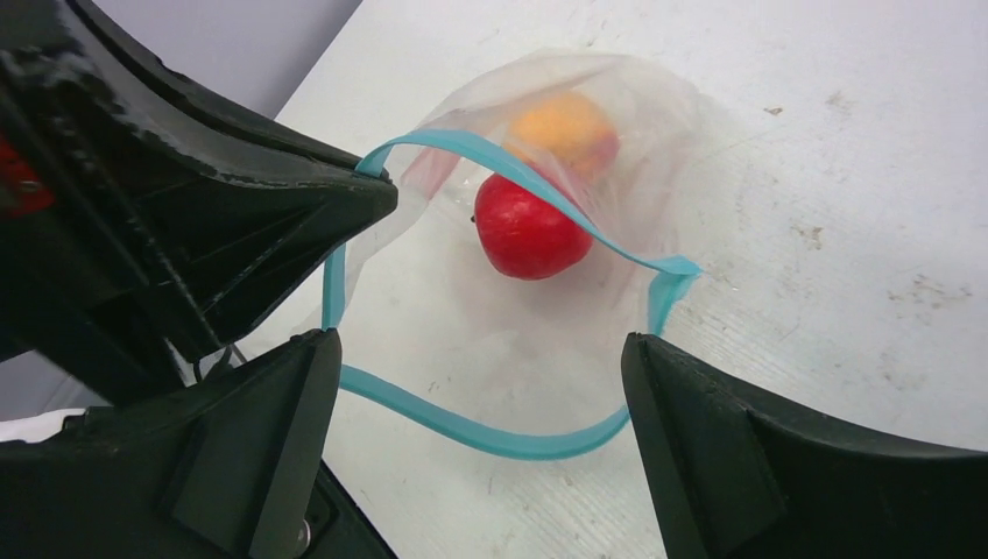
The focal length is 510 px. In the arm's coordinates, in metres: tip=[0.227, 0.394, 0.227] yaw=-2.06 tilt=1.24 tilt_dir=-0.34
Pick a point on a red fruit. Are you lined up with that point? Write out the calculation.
Red fruit: pixel (533, 241)
Spot straight below the gripper: (615, 403)
Error right in the image ≈ -0.025 m
Error up in the image ≈ 0.087 m
Image right, in the arm's axes = (cos(yaw), sin(yaw)) = (cos(-2.06), sin(-2.06)) = (-0.470, -0.883)
Image up, in the arm's axes = (-sin(yaw), cos(yaw)) = (0.883, -0.470)
Move = error right * image right + error up * image up = -0.025 * (-0.470, -0.883) + 0.087 * (0.883, -0.470) = (0.089, -0.019) m
New position = tip + move = (0.227, 0.394) + (0.089, -0.019) = (0.316, 0.375) m
Distance to move = sqrt(0.089^2 + (-0.019)^2) = 0.091 m
Lined up (within 0.02 m)? 0.091 >= 0.02, so no
